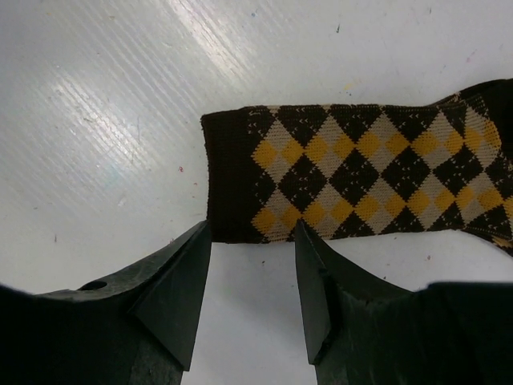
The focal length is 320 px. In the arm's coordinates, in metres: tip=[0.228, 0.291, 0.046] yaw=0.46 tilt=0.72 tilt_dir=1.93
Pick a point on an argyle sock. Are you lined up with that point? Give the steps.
Argyle sock: at (361, 172)
Spot straight below the gripper: (249, 215)
Error right in the image ≈ 0.063 m
Error up in the image ≈ 0.023 m
Image right, in the arm's axes = (cos(yaw), sin(yaw)) = (cos(0.46), sin(0.46)) = (0.896, 0.444)
Image up, in the arm's axes = (-sin(yaw), cos(yaw)) = (-0.444, 0.896)
Move = error right · image right + error up · image up = 0.063 · (0.896, 0.444) + 0.023 · (-0.444, 0.896) = (0.046, 0.049) m
Target = tip + move = (0.228, 0.291) + (0.046, 0.049) = (0.274, 0.340) m
Length of the move = √(0.046² + 0.049²) = 0.067 m
Lined up (within 0.02 m)? 0.067 ≥ 0.02, so no
